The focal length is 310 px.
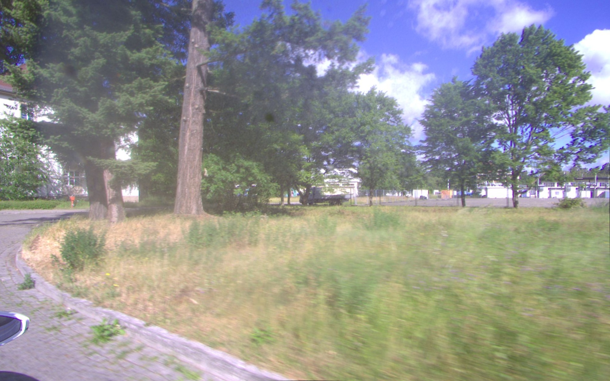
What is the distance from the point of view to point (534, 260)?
15.1 ft

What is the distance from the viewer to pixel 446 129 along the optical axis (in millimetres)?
21386

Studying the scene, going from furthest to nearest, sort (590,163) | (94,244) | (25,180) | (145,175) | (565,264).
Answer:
1. (25,180)
2. (590,163)
3. (145,175)
4. (94,244)
5. (565,264)

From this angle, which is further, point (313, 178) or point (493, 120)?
point (313, 178)

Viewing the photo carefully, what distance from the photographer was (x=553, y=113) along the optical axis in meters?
17.7

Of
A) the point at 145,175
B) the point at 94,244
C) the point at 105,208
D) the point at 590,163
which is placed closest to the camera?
the point at 94,244

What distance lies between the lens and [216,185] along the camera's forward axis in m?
12.0

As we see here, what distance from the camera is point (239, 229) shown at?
724 centimetres

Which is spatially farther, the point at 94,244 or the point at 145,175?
the point at 145,175

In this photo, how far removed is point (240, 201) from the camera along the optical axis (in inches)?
701

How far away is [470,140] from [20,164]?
1771 inches

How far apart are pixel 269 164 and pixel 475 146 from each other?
533 inches

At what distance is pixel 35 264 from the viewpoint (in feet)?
20.6

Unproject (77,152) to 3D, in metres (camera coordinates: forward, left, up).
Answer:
(10.71, 7.83, 1.45)

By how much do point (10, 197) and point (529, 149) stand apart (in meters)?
40.7

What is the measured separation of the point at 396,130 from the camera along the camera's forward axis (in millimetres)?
27090

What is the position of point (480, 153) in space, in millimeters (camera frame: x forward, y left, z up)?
(20203, -11337, 2670)

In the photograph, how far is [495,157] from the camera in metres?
18.1

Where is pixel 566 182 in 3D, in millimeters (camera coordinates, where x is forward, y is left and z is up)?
(19349, -16204, 852)

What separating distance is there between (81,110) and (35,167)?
29682 millimetres

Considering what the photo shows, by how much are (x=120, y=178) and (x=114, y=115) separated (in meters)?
1.89

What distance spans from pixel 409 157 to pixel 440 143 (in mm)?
4097

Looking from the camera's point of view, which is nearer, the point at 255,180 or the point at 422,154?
the point at 255,180
